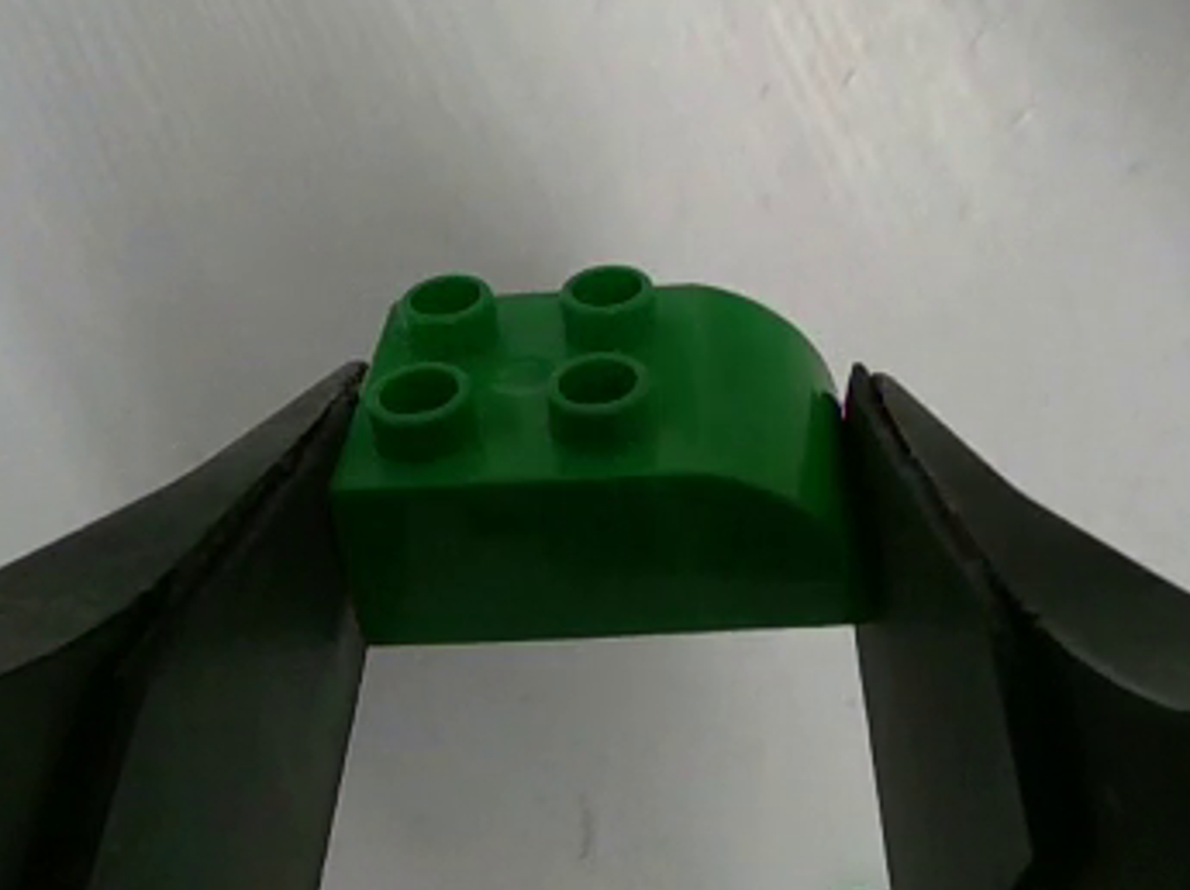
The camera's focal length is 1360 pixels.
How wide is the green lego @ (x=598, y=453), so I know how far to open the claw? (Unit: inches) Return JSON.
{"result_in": 1.8}
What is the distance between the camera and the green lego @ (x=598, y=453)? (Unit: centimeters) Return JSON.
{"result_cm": 11.6}
